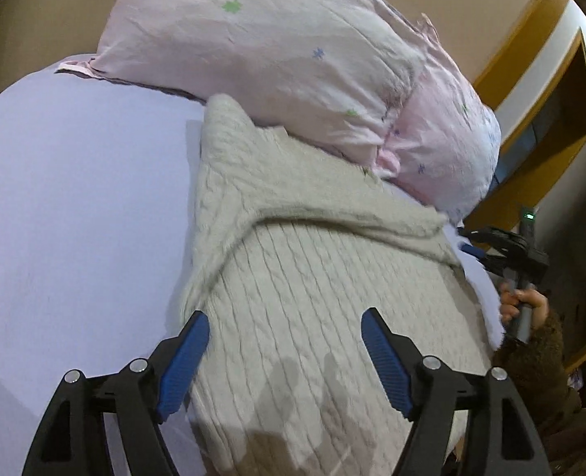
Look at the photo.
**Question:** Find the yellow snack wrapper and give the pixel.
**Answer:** I can't answer that: there isn't a yellow snack wrapper in the photo.

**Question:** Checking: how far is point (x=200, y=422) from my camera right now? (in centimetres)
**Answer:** Approximately 9.0 centimeters

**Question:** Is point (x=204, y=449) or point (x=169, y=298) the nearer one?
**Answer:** Point (x=204, y=449)

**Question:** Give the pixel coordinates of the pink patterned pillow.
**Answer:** (x=287, y=63)

